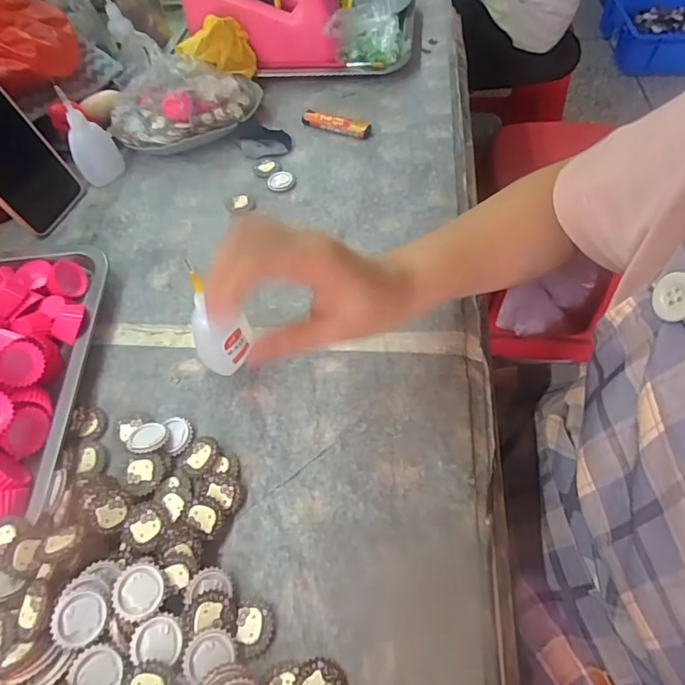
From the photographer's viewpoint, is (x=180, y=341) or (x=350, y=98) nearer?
(x=180, y=341)

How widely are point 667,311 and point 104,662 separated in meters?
0.34

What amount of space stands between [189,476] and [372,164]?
34.1 cm

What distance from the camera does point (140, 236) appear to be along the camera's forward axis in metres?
0.47

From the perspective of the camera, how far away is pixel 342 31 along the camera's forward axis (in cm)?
54.7

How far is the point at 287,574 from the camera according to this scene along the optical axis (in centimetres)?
32.1

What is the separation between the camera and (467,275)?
1.160 ft

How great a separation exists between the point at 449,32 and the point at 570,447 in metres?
0.53

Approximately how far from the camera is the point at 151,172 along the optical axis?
523 mm

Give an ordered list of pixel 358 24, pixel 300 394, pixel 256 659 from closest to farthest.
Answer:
pixel 256 659 < pixel 300 394 < pixel 358 24

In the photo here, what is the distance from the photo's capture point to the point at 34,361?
36.8cm

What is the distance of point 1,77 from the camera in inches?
18.79

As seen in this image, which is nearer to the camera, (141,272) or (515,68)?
(141,272)

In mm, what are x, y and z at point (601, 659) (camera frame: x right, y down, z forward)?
(159, 193, 343)

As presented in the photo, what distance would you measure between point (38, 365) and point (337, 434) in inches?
8.93

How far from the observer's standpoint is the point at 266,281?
25.8 centimetres

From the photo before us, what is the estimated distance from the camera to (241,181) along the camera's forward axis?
1.640 ft

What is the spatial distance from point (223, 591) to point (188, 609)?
21mm

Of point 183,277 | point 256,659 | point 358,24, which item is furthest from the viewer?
point 358,24

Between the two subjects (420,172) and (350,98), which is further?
(350,98)

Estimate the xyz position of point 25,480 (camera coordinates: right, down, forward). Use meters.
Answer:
(-0.215, 0.092, 0.346)

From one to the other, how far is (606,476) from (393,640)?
15.1 centimetres

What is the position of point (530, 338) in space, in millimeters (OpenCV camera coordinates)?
(382, -13, 1050)
